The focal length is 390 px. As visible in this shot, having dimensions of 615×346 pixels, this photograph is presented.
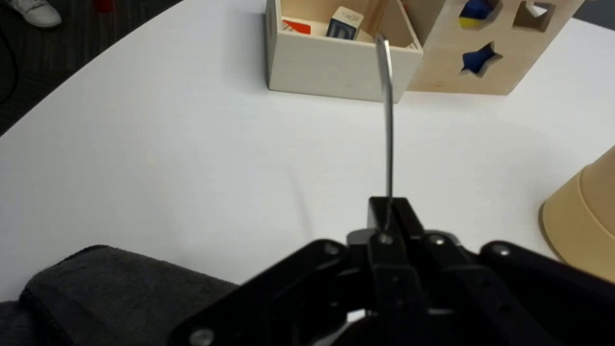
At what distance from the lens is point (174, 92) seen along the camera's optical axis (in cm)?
34.0

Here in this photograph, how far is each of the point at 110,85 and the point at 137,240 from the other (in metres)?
0.152

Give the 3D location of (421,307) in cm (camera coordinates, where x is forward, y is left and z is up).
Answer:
(8.8, -2.6, -3.1)

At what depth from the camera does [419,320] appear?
0.082m

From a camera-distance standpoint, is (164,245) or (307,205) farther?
(307,205)

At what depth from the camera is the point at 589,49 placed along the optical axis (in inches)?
22.51

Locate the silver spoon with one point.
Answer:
(388, 125)

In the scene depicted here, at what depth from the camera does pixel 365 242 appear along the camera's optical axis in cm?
13.5

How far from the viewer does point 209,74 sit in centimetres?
36.4

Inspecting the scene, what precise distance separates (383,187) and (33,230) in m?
0.247

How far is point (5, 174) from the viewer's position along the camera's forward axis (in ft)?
0.855

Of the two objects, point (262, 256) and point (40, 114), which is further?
point (40, 114)

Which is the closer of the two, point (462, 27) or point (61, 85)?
point (61, 85)

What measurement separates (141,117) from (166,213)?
0.094 m

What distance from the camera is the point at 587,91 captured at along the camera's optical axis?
19.37 inches

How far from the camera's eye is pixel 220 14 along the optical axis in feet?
1.405

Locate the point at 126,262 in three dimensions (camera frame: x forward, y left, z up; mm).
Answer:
(208, 96, -47)

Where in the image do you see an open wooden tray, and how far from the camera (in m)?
(334, 67), 0.351 m

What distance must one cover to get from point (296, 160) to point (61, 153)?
17.0 cm
